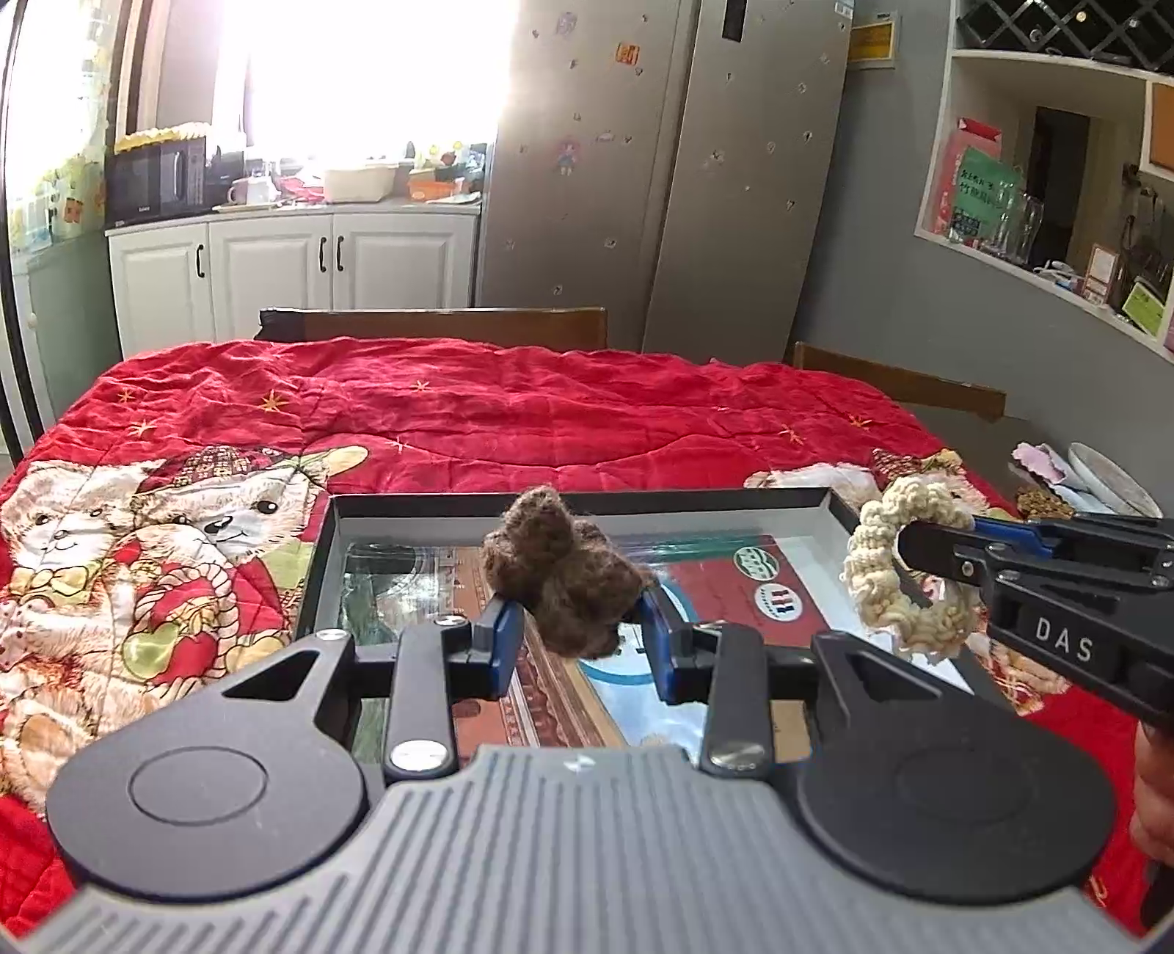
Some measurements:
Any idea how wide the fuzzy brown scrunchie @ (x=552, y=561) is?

3.9 centimetres.

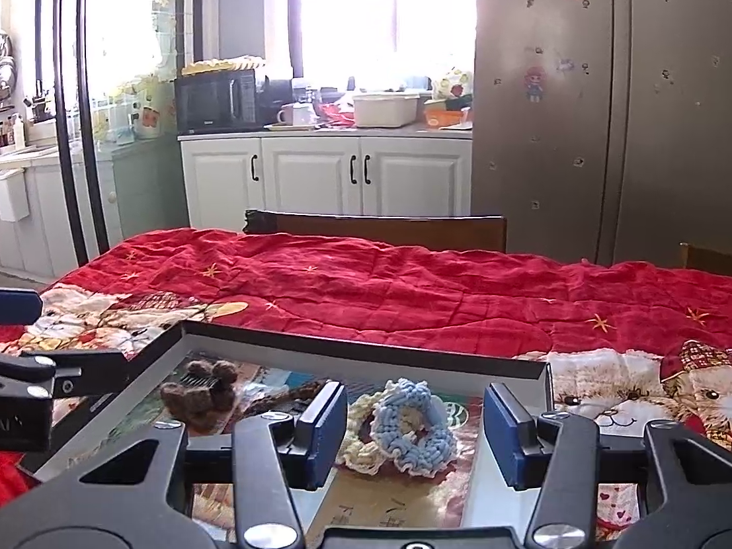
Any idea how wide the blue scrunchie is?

5.9 centimetres.

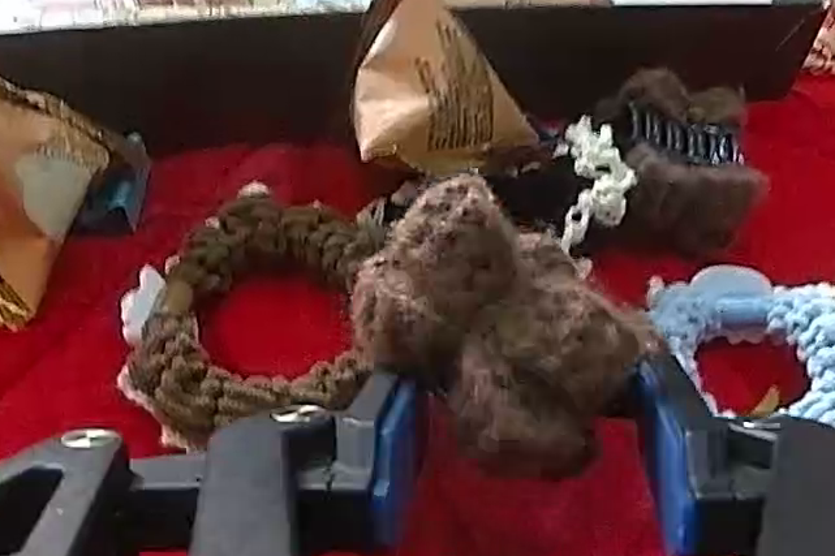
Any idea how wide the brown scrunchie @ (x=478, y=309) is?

2.7 centimetres.

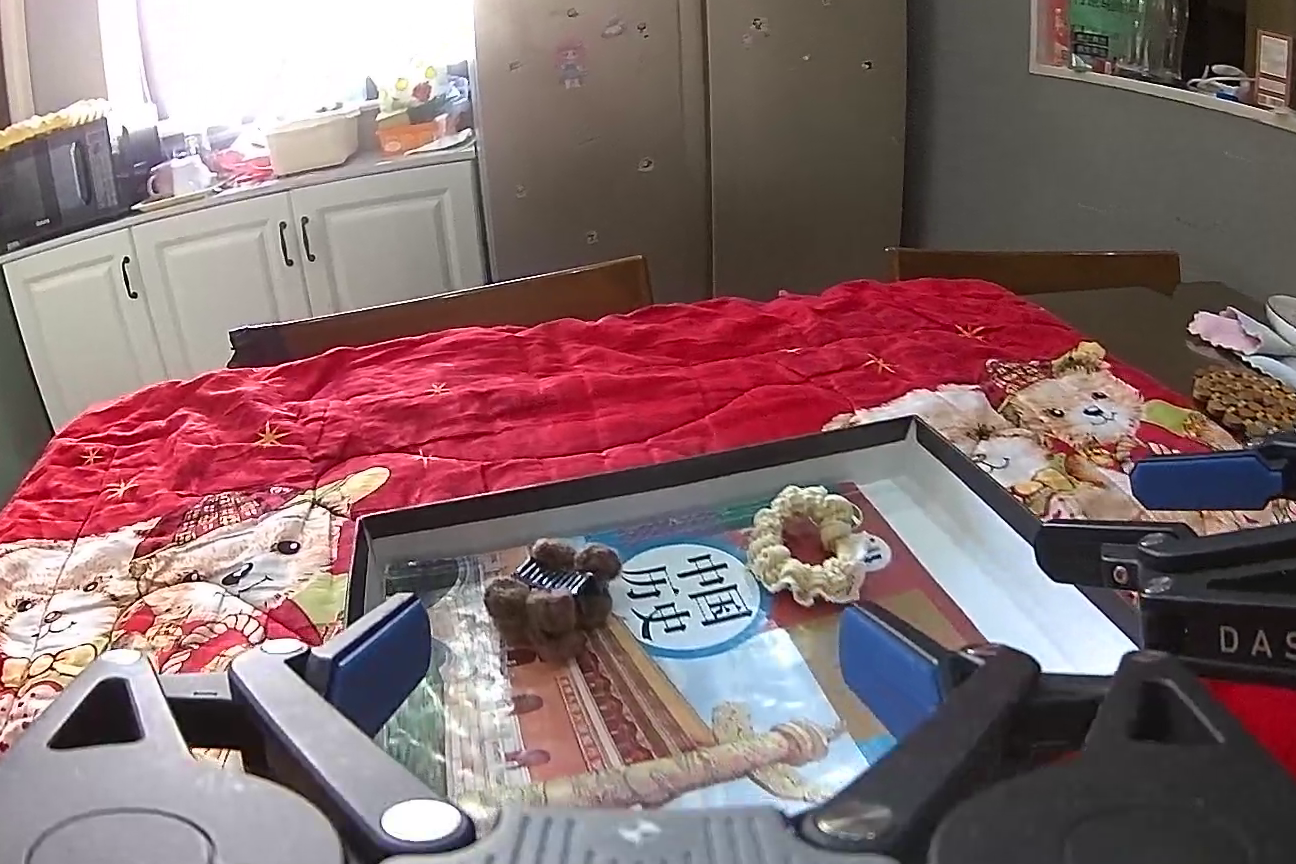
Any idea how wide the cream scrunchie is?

5.4 centimetres.

